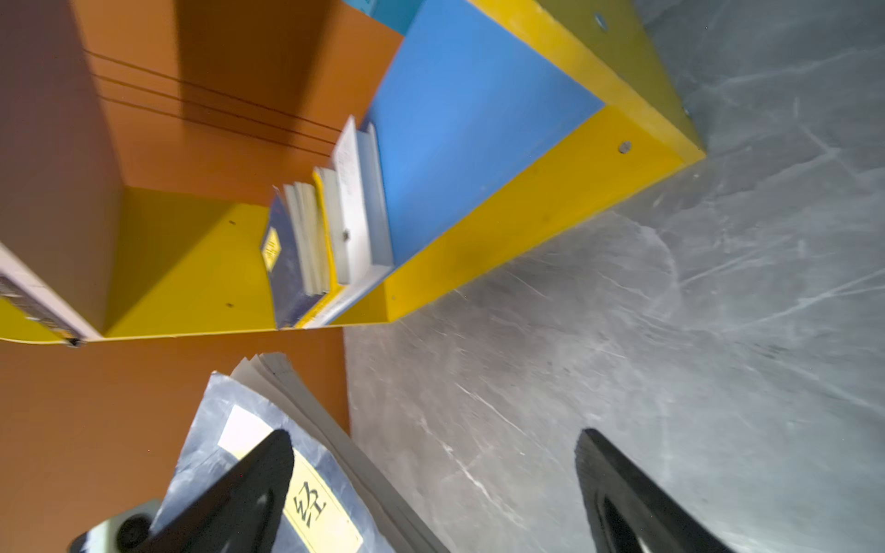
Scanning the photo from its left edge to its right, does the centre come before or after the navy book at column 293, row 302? after
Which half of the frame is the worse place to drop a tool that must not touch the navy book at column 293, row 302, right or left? left
